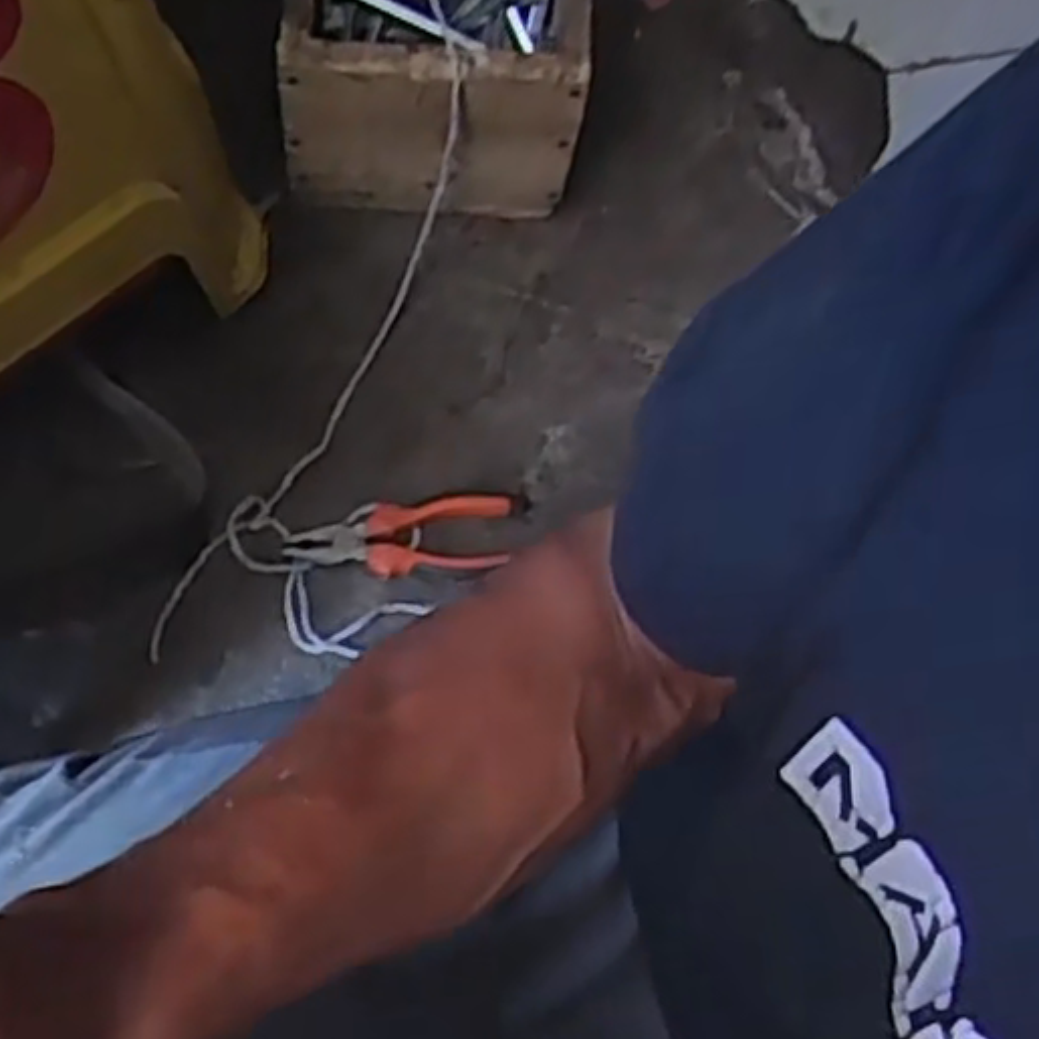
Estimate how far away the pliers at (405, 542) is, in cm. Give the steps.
Edges: (296, 534), (515, 523)
Physical size across the line of sight ≈ 15.0 cm
Apparent size = √((515 - 296)² + (534 - 523)²) = 219 px
Focal length ≈ 1310 px
Depth = focal length · physical size / apparent size = 1310 · 15.0 / 219 = 89.7 cm
